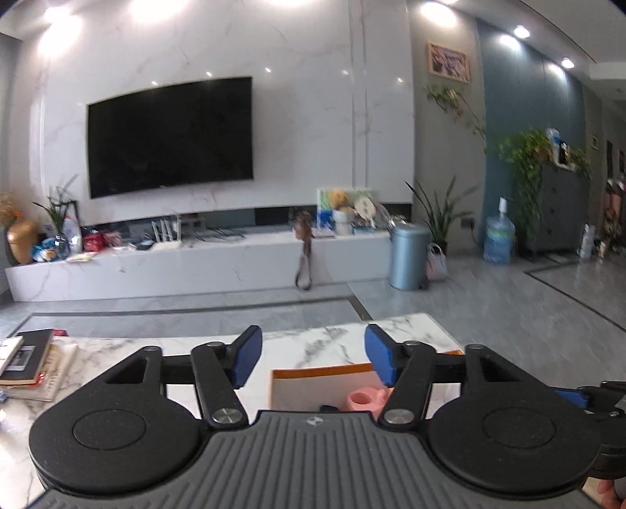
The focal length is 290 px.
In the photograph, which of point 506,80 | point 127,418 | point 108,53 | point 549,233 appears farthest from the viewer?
point 549,233

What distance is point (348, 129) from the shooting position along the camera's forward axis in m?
1.855

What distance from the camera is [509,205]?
7.064ft

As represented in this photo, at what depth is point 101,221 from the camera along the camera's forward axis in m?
1.741

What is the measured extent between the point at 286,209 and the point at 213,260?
631mm

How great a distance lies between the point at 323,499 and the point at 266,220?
204.5 cm

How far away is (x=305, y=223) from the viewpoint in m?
1.834

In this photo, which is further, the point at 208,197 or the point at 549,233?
the point at 549,233

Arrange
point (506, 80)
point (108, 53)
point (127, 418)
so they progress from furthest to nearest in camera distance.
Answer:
point (506, 80)
point (108, 53)
point (127, 418)

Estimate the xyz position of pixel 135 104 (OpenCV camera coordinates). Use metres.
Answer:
(-1.194, -1.049, 1.474)

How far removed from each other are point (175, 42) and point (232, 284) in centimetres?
177.1

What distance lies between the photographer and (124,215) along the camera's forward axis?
1.767 m

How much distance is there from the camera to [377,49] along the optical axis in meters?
1.670

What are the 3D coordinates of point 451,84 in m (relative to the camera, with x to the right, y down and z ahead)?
(1.106, -1.423, 1.844)

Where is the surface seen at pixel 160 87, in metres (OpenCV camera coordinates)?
(-1.017, -1.146, 1.477)

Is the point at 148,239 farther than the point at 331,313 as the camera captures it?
Yes

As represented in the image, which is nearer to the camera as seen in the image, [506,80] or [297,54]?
[297,54]

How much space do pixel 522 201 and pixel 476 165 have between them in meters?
0.580

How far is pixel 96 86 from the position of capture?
139.8cm

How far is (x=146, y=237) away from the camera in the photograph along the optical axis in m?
1.827

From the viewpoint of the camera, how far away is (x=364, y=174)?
78.21 inches

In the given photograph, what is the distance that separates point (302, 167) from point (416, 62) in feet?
4.134

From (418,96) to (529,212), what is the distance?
57.04 inches
